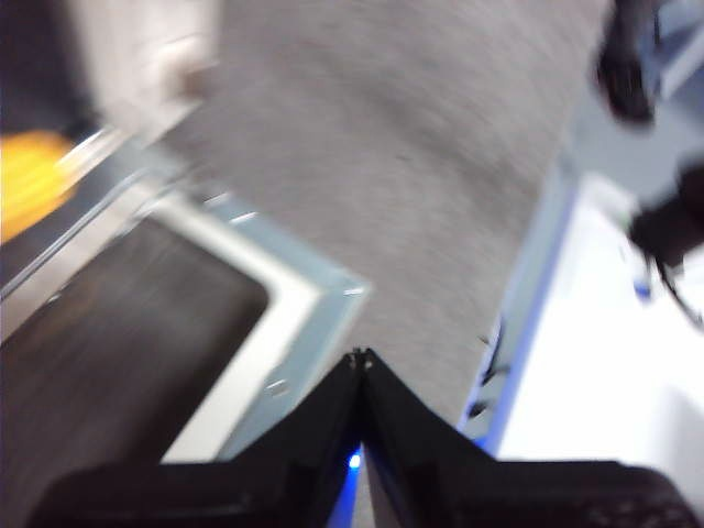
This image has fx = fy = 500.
Left or right of the claw is the corn near (26, 182)?
A) left
B) right
=> A
Along the direction of approach, how far does the corn near (26, 182) lie ahead of the tips?
A) 14 cm
B) 9 cm
=> B
Using the camera on my hand, how far up or down is the corn near (26, 182) from where I point?
A) 3 cm down
B) 3 cm up
=> B
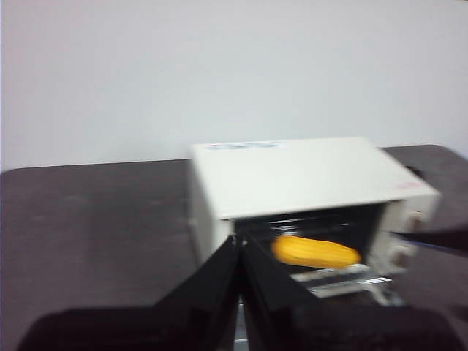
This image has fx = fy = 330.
Left or right of the claw is the oven near (292, 175)?
A) right
B) left
=> A
Along the direction of approach, how far does the oven near (292, 175) lie ahead of the tips?
A) 38 cm
B) 19 cm
=> A
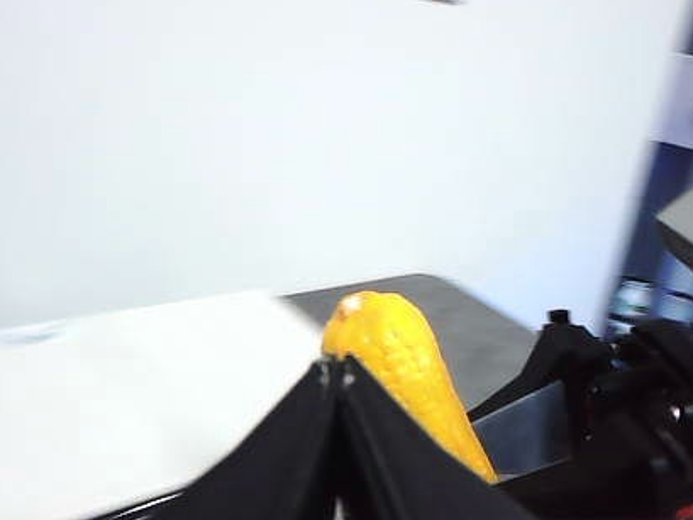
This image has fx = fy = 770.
Left or right of the claw is the cob near (410, 370)?
A) right
B) left
=> A
Along the direction of approach, how far does the cob near (410, 370) lie ahead of the tips?
A) 18 cm
B) 6 cm
C) 3 cm
D) 10 cm
=> C
